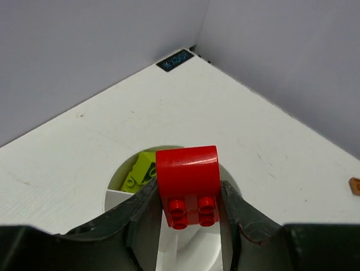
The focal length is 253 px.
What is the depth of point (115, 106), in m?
0.434
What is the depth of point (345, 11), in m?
0.455
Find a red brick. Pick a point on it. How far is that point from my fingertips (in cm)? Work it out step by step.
Where the fingertips would meet: pixel (191, 185), depth ≈ 14.9 cm
Red brick: pixel (187, 168), depth ≈ 12.5 cm
Ahead = object depth − fingertip depth = 12.5 − 14.9 = -2.4 cm
Right of the fingertips ≈ -0.1 cm
Down from the fingertips ≈ -1.1 cm
Distance = √(ahead² + right² + down²) = √((-2.4)² + (-0.1)² + (-1.1)²) = 2.6 cm
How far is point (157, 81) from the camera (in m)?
0.504
